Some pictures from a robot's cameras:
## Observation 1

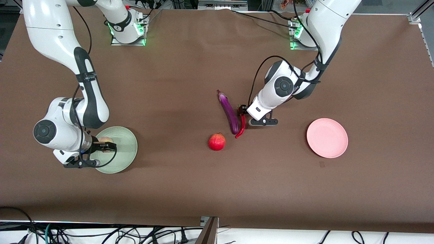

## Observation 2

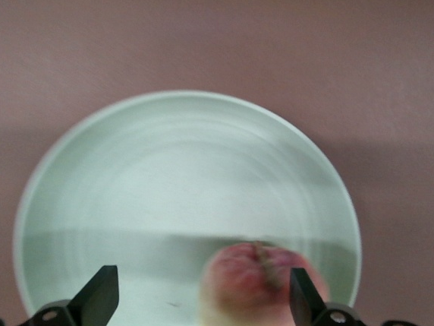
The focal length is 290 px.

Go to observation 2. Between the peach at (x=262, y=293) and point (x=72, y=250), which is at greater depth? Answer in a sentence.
Point (x=72, y=250) is the more distant one.
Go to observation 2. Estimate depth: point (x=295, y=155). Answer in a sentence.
That's 19.3 centimetres.
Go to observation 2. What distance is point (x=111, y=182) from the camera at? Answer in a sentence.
I'd estimate 20.4 centimetres.
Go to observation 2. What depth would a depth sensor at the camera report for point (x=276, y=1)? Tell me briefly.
About 19.3 centimetres from the camera.
